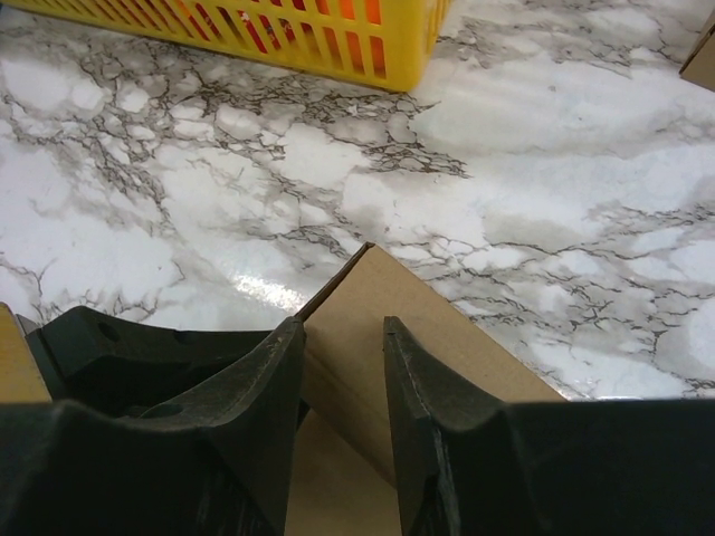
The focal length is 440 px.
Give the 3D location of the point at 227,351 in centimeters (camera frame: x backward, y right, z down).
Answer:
(-17.1, -5.2, 3.1)

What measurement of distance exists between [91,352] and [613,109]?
301 millimetres

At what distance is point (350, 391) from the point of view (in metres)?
0.146

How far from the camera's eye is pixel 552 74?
28.2 cm

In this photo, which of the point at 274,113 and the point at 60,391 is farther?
the point at 274,113

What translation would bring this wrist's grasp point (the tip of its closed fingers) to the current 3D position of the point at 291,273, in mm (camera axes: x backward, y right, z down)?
(-125, -37, -18)

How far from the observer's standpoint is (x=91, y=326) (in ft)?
0.417

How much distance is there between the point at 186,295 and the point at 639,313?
0.877 ft

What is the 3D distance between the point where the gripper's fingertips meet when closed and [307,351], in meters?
0.015

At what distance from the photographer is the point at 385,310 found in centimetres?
15.4

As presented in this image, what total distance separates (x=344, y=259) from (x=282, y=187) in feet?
0.222

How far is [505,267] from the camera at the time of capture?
0.831ft

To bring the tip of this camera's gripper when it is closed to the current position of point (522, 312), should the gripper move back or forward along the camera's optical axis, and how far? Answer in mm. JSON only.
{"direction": "forward", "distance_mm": 96}

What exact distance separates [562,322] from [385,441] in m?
0.145

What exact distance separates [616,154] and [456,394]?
0.243 m

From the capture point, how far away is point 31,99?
13.78 inches

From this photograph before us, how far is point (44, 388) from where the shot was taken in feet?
0.376

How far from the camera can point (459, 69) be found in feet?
0.963

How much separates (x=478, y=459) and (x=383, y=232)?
230mm

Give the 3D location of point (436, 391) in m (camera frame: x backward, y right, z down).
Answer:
(-0.084, 0.014, 0.023)

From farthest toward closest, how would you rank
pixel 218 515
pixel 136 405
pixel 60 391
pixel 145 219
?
pixel 145 219
pixel 136 405
pixel 60 391
pixel 218 515

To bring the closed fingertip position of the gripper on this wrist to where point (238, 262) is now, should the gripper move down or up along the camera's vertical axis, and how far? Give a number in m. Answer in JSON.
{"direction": "up", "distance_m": 0.024}

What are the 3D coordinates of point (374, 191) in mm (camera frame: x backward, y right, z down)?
(-279, 9, -50)

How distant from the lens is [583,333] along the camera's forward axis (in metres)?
0.237

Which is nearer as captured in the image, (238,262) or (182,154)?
(238,262)

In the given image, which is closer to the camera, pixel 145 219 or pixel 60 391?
pixel 60 391

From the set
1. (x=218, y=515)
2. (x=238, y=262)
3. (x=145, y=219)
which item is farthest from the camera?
(x=145, y=219)
